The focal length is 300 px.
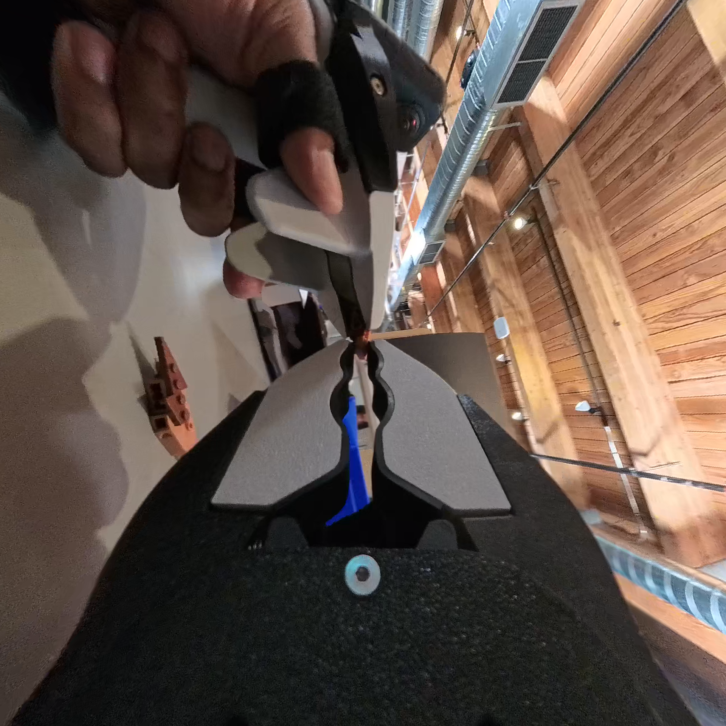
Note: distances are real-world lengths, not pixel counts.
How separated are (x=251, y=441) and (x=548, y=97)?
410.8cm

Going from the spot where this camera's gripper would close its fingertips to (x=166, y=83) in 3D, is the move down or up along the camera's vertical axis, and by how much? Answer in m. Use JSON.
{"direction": "up", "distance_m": 0.086}

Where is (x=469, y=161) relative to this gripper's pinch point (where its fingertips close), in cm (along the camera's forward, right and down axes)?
(307.4, 112.5, -212.3)

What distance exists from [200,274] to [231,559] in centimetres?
24.1

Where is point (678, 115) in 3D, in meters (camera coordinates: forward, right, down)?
(2.001, 2.073, -1.626)

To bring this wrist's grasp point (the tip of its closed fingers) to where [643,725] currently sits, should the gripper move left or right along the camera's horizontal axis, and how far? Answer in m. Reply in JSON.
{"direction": "right", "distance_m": 0.035}

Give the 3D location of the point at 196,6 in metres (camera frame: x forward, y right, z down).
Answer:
(0.097, -0.053, -0.114)

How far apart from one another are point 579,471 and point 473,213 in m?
3.388

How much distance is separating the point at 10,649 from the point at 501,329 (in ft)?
13.450

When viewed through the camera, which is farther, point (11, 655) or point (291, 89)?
point (291, 89)

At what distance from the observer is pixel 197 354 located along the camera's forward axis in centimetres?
20.9

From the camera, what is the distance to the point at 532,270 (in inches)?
143.72

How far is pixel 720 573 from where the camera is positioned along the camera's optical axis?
6.811 ft

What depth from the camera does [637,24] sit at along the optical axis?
2.136 metres

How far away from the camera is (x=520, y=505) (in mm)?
65

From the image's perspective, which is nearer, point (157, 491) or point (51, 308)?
point (157, 491)

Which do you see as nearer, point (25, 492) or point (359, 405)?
point (25, 492)

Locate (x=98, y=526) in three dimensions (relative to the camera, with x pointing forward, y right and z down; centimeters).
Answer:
(10.5, -9.1, 5.7)

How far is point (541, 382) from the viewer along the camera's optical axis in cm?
360.8

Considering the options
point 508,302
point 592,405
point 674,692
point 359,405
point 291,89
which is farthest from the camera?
point 508,302

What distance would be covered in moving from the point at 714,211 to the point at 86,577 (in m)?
3.114

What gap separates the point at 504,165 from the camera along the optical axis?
12.332 feet

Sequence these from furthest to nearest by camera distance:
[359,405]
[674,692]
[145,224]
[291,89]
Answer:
[359,405] > [145,224] > [291,89] > [674,692]

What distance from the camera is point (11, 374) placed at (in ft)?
0.284

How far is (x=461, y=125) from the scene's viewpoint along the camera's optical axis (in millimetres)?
3016

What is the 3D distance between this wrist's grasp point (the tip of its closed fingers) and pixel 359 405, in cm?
97.4

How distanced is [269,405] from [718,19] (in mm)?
2819
